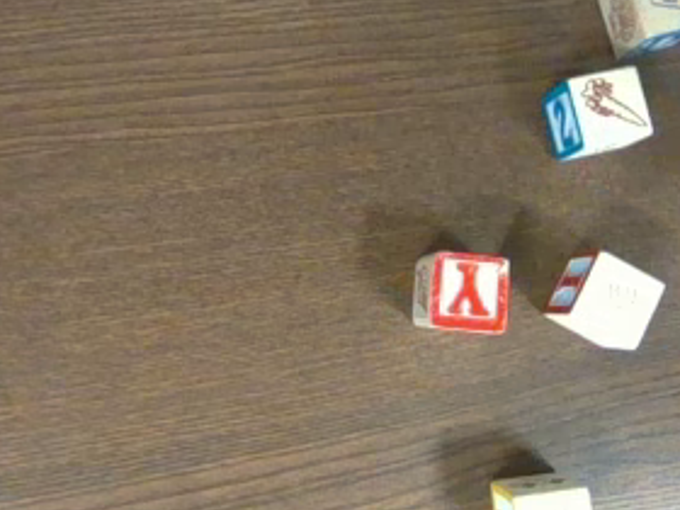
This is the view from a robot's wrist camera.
Q: how far is the spot at <83, 438> from the spot at <503, 37> in real life
a. 19.8 inches
b. 5.0 inches
c. 10.0 inches
A: c. 10.0 inches
Q: How far away does the spot at <652, 316> sit from the point where this was shot?
a. 26.6 inches
b. 50.6 inches
c. 14.0 inches
A: c. 14.0 inches
Q: How much distance lies between the spot at <32, 465> and the spot at <652, 316>, point to point?
a. 23.1 inches
b. 10.8 inches
c. 5.0 inches
A: b. 10.8 inches
Q: If you stretched a string from the spot at <639, 129> straight to the spot at <530, 253>, how long would it be?
a. 2.7 inches
b. 1.5 inches
c. 0.9 inches
d. 0.5 inches
A: a. 2.7 inches
Q: Guess how far the spot at <639, 129> is from the lens.
a. 13.0 inches
b. 8.0 inches
A: a. 13.0 inches
Q: Give the depth of the spot at <32, 465> relative to the camera.
a. 25.8 inches
b. 12.5 inches
A: b. 12.5 inches
Q: distance from camera to the spot at <333, 210>?
a. 13.5 inches
b. 6.8 inches
A: a. 13.5 inches
Q: The spot at <503, 37> is how far from the camera?
a. 10.0 inches
b. 7.0 inches
c. 5.0 inches
d. 14.1 inches
A: d. 14.1 inches
